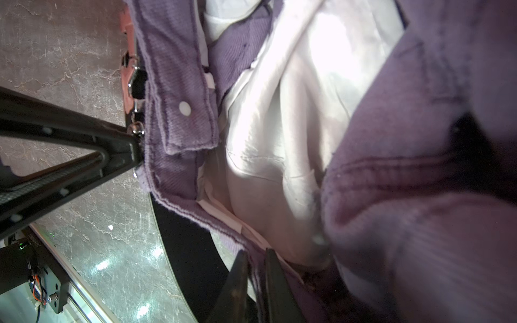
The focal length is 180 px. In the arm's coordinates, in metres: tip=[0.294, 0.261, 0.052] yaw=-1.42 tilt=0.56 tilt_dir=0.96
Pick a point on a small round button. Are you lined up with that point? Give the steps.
Small round button: at (185, 110)
Spot straight below the gripper: (256, 262)
Error right in the image ≈ -0.041 m
Error up in the image ≈ 0.075 m
Image right, in the arm's axes = (cos(yaw), sin(yaw)) = (cos(-1.42), sin(-1.42)) = (0.150, -0.989)
Image up, in the arm's axes = (-sin(yaw), cos(yaw)) = (0.989, 0.150)
Move = error right · image right + error up · image up = -0.041 · (0.150, -0.989) + 0.075 · (0.989, 0.150) = (0.068, 0.052) m
Goal = tip + move = (0.294, 0.261) + (0.068, 0.052) = (0.362, 0.313) m
Distance to move = √(0.068² + 0.052²) = 0.086 m
Lined up (within 0.02 m)? 0.086 ≥ 0.02, so no
